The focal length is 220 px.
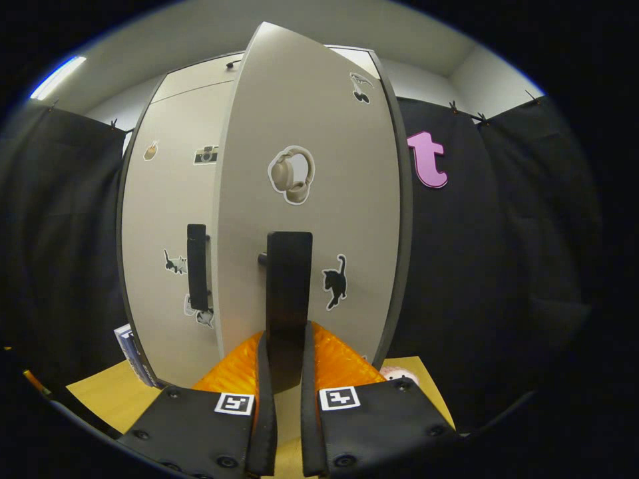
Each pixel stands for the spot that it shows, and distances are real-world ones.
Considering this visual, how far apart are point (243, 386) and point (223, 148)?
0.430ft

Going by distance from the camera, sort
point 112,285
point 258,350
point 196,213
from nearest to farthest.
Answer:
point 258,350
point 196,213
point 112,285

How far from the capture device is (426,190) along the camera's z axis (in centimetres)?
39.4

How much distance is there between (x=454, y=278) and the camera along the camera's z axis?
1.306 feet

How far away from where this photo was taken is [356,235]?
0.496 ft

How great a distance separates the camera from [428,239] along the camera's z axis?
1.311 ft

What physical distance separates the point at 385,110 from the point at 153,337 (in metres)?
0.351

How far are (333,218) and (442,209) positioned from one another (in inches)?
14.43

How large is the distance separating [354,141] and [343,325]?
0.161m

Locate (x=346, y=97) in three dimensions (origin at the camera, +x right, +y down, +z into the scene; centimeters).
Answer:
(2.7, -12.6, 13.2)

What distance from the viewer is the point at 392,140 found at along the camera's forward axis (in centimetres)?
15.6

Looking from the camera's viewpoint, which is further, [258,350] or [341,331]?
[341,331]

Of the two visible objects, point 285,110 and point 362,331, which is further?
point 362,331

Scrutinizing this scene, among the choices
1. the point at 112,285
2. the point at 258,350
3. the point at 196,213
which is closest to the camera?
the point at 258,350

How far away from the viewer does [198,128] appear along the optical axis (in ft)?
0.489

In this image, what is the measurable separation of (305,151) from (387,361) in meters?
0.509

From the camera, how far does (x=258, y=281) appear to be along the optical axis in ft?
0.375

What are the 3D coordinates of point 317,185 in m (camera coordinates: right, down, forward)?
(-0.001, -0.038, 0.130)

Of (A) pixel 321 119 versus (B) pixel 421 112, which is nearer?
(A) pixel 321 119

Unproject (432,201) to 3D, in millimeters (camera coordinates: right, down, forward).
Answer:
(241, -88, 395)

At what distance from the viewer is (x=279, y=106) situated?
0.108 m

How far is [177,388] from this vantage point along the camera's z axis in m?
0.048

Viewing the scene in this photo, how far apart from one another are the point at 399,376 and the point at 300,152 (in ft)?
1.212
